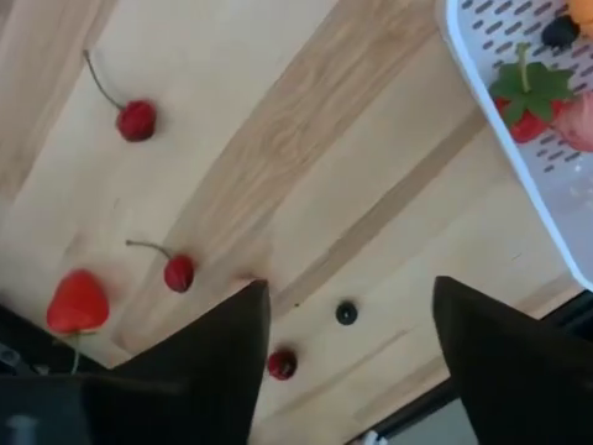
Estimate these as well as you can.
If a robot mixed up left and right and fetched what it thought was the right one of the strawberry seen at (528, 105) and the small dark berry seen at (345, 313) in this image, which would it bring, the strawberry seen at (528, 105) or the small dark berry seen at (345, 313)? the small dark berry
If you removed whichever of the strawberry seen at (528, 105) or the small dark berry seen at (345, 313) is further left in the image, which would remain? the strawberry
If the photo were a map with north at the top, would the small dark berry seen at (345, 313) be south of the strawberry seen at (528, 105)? yes
